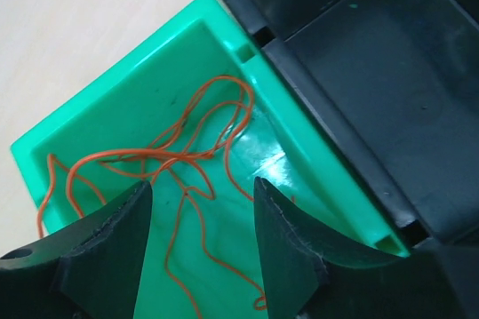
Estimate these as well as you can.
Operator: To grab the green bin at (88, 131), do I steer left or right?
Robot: left
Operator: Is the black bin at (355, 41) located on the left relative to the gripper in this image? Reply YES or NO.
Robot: NO
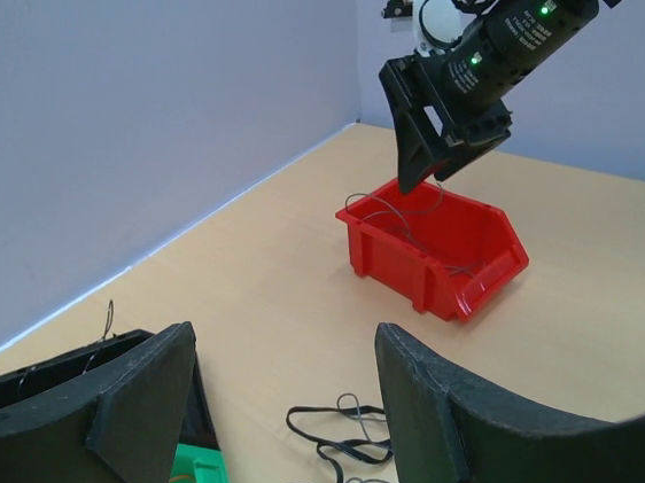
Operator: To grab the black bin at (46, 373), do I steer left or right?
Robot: left
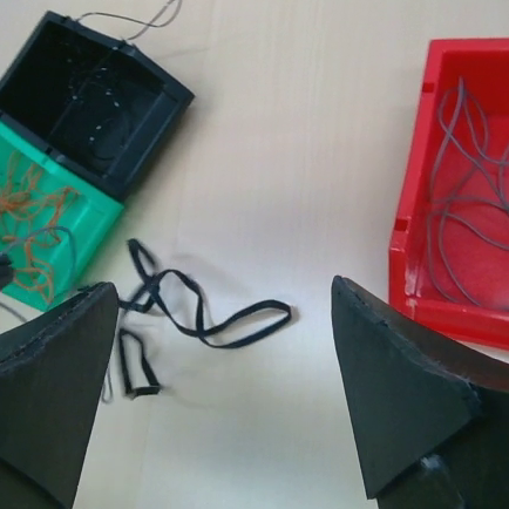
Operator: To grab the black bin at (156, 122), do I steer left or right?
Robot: left
